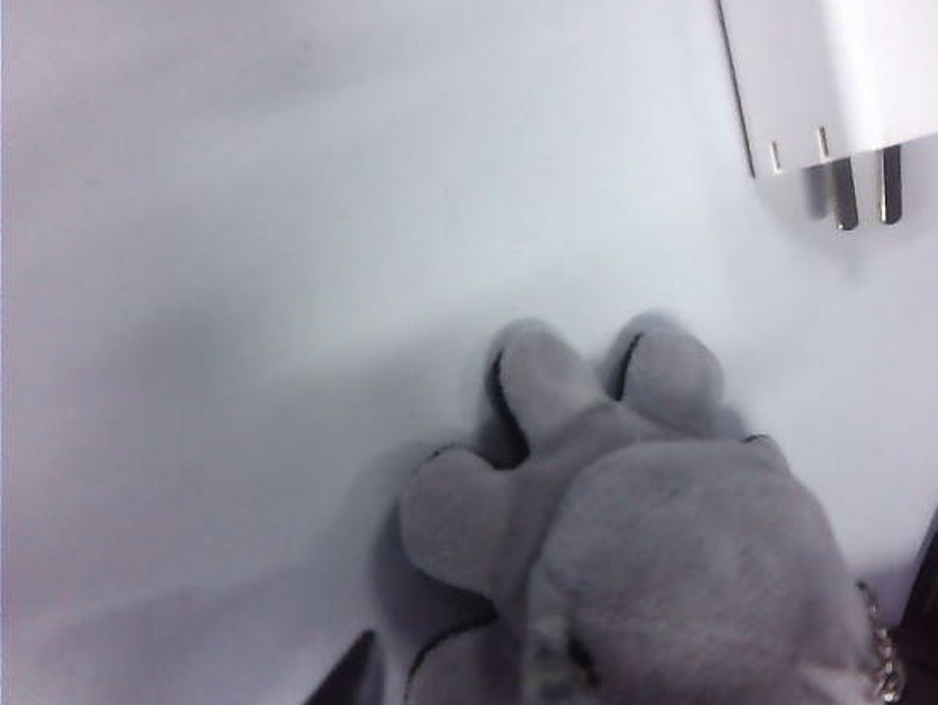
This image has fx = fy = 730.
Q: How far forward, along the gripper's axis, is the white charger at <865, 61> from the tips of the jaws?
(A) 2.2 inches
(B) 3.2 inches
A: (B) 3.2 inches
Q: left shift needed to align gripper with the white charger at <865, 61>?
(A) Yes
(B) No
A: (B) No
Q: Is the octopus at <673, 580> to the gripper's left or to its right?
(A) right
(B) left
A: (A) right
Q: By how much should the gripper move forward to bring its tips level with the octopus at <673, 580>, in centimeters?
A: 0.6 centimeters
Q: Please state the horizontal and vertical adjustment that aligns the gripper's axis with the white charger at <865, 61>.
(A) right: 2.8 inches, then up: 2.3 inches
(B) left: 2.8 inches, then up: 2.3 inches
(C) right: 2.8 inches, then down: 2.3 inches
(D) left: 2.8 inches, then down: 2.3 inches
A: (A) right: 2.8 inches, then up: 2.3 inches
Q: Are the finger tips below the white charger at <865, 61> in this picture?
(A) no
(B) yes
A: (B) yes
